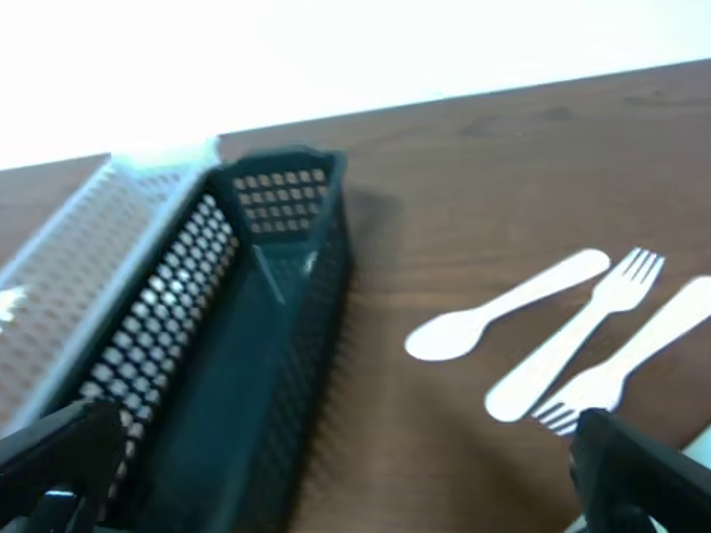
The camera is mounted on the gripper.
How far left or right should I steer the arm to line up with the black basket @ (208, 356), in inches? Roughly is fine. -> left: 4 inches
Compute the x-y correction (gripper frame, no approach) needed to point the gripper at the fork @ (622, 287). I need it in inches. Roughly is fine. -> right: 7 inches; down: 3 inches
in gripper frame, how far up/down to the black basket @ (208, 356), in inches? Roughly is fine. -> down: 6 inches
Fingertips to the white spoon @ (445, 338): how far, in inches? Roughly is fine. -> 10 inches
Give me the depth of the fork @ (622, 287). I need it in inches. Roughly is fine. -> 13 inches
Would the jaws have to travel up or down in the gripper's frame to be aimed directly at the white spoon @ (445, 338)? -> down
